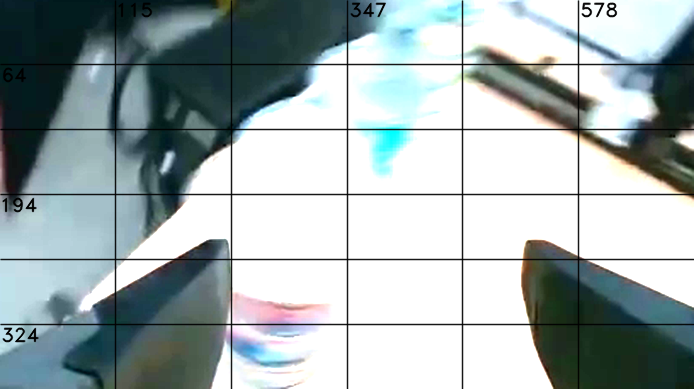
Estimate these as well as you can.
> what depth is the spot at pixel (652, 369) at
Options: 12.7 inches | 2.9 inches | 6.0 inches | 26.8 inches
2.9 inches
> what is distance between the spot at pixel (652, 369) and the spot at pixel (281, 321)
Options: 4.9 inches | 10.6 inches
10.6 inches
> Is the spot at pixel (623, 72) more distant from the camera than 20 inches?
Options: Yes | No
Yes
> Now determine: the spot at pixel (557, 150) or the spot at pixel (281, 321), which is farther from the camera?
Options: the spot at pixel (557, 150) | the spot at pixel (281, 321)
the spot at pixel (557, 150)
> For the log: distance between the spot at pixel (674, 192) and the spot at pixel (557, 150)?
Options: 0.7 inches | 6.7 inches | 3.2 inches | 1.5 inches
6.7 inches
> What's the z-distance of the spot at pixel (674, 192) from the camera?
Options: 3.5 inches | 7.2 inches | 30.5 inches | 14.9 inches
30.5 inches
